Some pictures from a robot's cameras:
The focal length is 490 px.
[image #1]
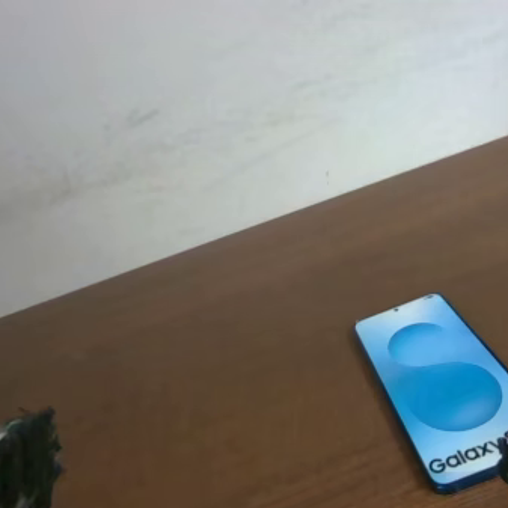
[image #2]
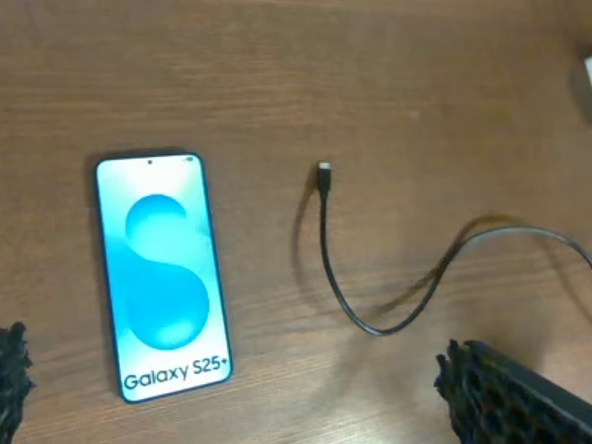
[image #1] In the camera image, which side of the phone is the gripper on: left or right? Left
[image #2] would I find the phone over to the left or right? Left
